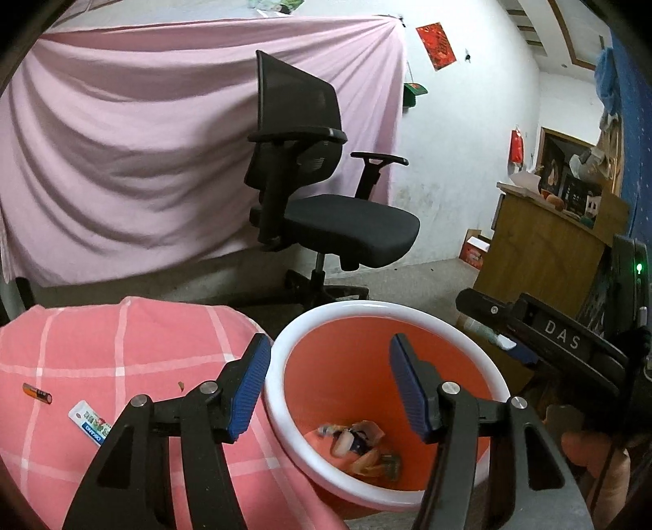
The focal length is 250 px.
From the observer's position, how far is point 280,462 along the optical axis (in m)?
0.129

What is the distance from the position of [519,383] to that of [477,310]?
2.701 ft

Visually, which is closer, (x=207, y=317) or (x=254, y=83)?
(x=207, y=317)

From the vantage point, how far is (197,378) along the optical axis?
0.168 m

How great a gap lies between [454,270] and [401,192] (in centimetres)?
86.6

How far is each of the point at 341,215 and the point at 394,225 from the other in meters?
0.150

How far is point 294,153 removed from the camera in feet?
1.537

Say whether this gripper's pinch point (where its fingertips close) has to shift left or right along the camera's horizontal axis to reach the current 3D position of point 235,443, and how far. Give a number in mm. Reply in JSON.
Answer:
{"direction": "left", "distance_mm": 60}

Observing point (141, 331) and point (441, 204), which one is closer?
point (141, 331)

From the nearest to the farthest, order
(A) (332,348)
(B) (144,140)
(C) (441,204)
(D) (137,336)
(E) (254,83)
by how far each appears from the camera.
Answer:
1. (D) (137,336)
2. (A) (332,348)
3. (B) (144,140)
4. (E) (254,83)
5. (C) (441,204)

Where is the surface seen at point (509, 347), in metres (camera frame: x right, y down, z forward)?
(0.160, 0.063, 0.170)

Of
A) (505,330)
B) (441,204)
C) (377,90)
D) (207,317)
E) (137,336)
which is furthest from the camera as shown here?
(441,204)

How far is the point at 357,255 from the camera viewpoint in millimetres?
513

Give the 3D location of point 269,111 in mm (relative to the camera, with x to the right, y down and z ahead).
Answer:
(-151, -430, 543)

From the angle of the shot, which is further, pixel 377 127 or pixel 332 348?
pixel 377 127

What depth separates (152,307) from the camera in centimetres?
21.7

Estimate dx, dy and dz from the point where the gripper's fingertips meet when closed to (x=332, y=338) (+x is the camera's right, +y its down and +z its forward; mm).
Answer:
(6, 46, 184)

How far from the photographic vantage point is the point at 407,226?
2.310 feet

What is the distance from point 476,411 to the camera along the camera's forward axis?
60mm

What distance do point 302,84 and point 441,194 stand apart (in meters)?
1.243

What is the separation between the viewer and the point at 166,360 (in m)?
0.172

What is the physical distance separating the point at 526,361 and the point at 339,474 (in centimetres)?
17.3

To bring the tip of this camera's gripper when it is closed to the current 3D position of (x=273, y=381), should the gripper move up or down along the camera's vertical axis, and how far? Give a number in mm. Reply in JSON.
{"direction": "down", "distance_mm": 56}

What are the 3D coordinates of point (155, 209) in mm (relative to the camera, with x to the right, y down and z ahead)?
(-592, -225, 693)

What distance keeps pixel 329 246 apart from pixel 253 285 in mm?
689

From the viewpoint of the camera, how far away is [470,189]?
67.55 inches

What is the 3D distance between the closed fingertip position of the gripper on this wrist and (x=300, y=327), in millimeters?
151
